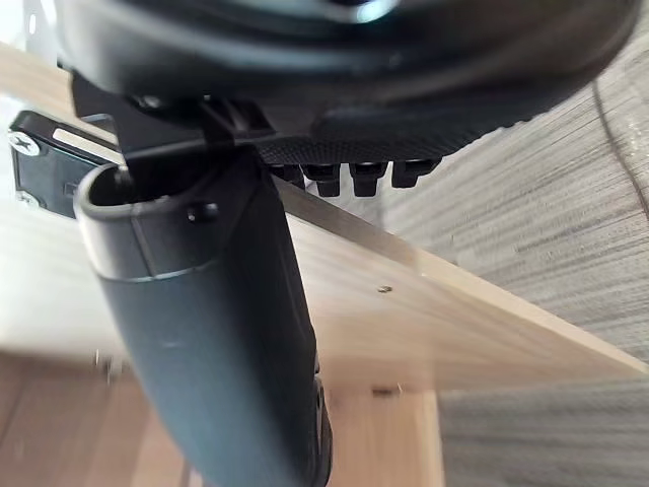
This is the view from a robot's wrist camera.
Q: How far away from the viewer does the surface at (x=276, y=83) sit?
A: 4.9 cm
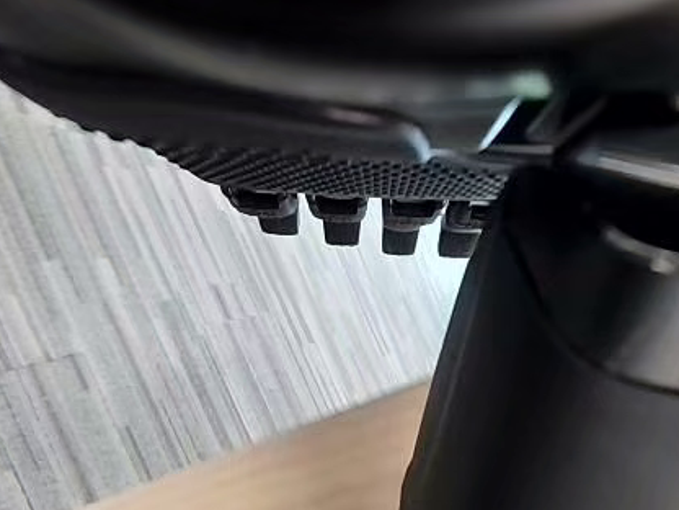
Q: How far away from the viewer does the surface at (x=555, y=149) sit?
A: 5.0 cm
